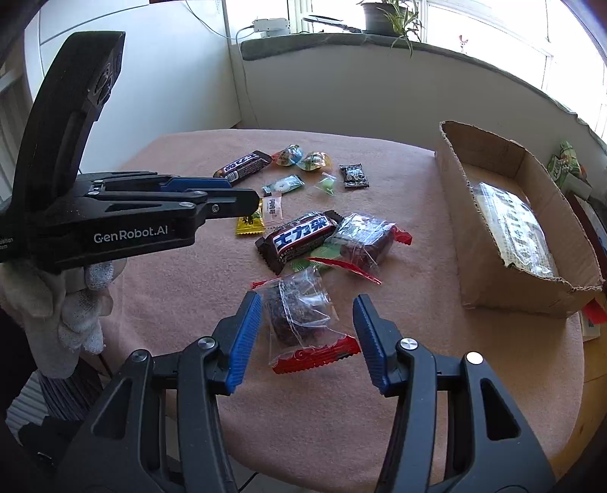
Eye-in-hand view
In this picture, how far from the camera is the snack pack near (313, 325)? Report lengths in mm. 125 millimetres
What's the grasp width for the dark chocolate bar near (304, 233)? Report lengths in mm. 31 millimetres
Which has the larger distance to the camera, the cardboard box near (470, 154) or the dark chocolate bar near (304, 233)? The cardboard box
